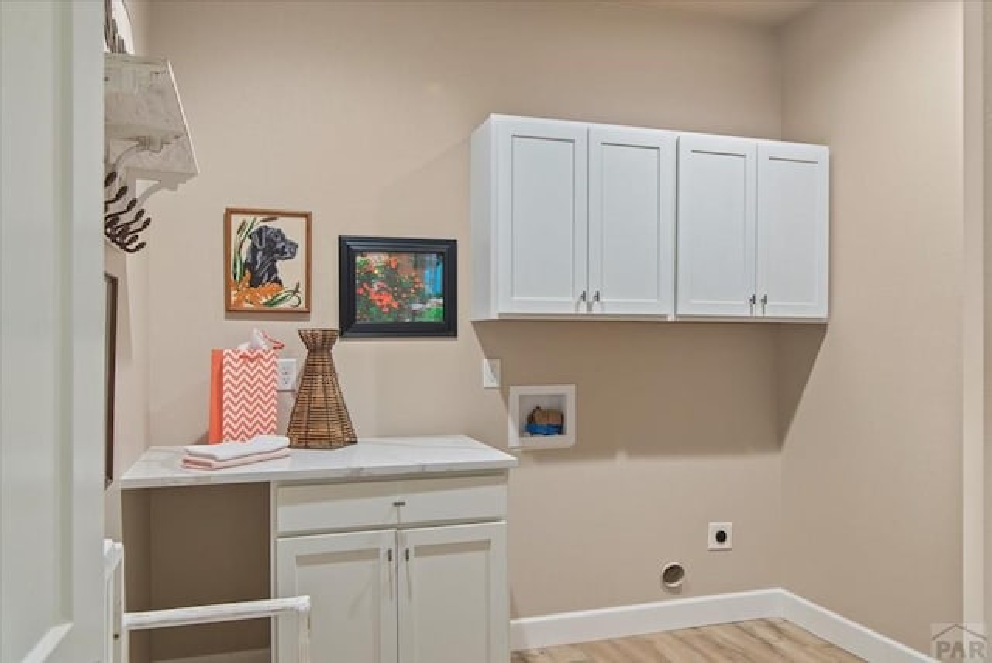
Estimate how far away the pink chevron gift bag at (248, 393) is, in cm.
250.4
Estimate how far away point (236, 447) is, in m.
2.25
